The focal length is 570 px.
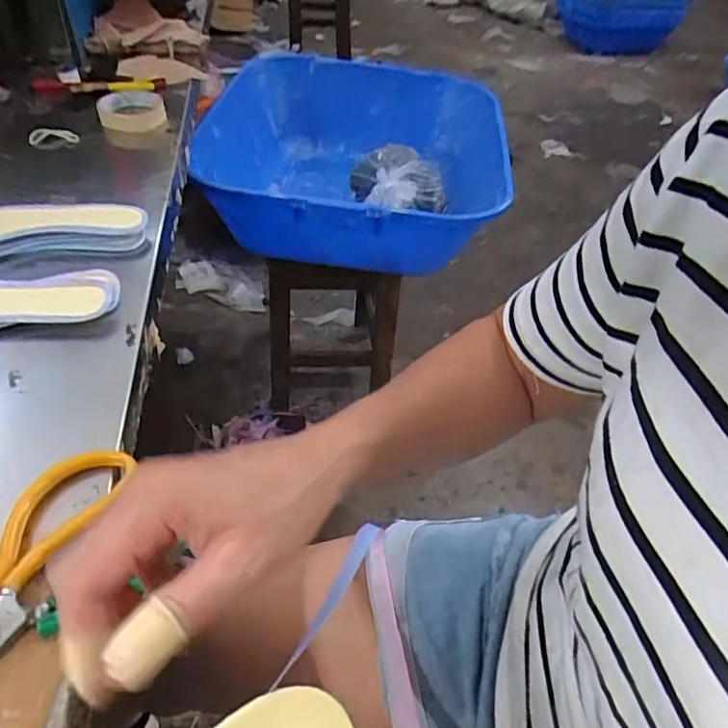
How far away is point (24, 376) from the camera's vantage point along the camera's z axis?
42.5 centimetres

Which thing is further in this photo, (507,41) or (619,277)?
(507,41)

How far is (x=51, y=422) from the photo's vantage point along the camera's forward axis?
411 millimetres

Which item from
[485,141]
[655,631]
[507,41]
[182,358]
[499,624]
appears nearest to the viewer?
[655,631]

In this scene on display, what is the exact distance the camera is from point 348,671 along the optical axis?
45.0 cm

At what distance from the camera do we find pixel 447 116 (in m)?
1.10

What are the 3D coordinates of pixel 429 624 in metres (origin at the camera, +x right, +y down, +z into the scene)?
(0.050, 0.201, 0.441)

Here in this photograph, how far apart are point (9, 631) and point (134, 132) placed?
583mm

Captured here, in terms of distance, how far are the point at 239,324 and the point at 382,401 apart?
1.35 metres

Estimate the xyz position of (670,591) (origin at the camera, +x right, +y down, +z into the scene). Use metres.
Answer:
(0.104, 0.077, 0.194)

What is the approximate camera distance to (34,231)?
20.55 inches

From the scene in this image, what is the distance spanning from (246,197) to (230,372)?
78.8 centimetres

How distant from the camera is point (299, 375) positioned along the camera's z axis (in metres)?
1.33

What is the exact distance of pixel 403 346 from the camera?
1942mm

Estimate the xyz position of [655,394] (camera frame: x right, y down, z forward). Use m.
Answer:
(0.111, 0.012, 0.218)

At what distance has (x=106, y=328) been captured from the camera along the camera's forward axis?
18.75 inches

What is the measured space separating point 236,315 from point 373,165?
74.8 cm

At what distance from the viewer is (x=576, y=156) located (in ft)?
7.00

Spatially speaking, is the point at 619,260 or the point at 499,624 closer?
the point at 619,260

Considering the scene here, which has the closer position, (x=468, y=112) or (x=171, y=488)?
(x=171, y=488)

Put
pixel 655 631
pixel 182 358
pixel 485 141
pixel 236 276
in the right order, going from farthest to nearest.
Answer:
pixel 236 276 → pixel 182 358 → pixel 485 141 → pixel 655 631

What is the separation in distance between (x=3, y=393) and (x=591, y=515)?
1.317ft

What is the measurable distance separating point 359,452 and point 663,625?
0.14 metres
